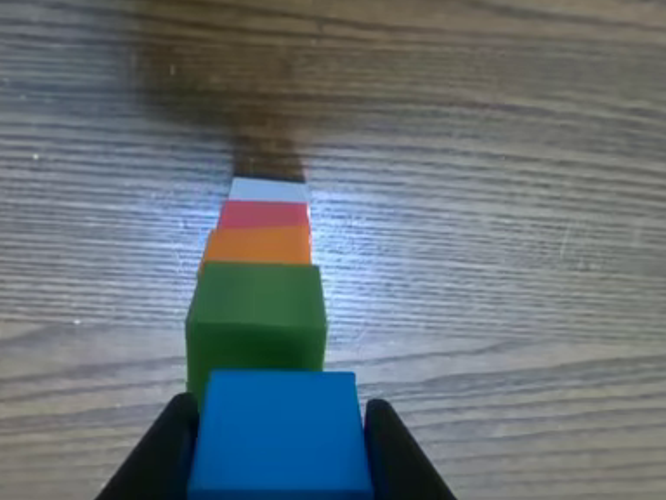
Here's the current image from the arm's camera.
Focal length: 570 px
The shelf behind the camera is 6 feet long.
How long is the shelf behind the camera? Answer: 6 feet
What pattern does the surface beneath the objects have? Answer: Streaky wood grain
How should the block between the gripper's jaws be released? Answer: Lower it gently, then open the jaws slowly
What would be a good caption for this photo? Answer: A gripper holds a block above a row of other colourful blocks.
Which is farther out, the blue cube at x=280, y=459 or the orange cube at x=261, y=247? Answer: Probably the orange cube.
